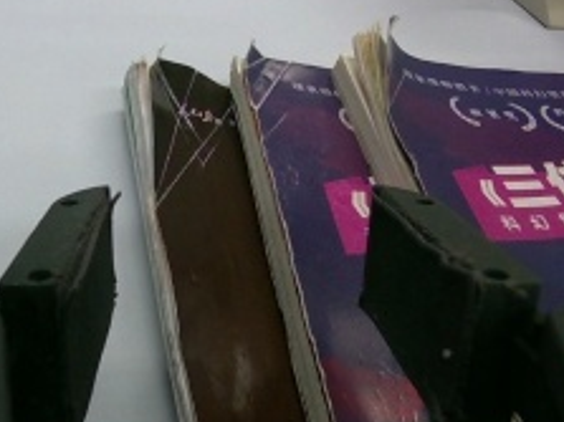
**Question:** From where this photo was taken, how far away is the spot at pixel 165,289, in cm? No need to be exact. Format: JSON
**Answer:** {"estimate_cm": 13}

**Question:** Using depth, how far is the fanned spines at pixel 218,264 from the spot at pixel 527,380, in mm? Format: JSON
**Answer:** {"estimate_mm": 80}

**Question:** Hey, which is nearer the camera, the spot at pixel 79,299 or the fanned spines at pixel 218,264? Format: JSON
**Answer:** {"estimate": "spot at pixel 79,299"}

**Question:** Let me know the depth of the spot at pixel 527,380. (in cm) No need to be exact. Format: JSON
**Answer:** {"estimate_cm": 7}

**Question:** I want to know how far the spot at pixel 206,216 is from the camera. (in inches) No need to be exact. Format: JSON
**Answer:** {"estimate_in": 6}

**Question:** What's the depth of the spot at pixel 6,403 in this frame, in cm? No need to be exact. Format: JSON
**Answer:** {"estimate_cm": 5}

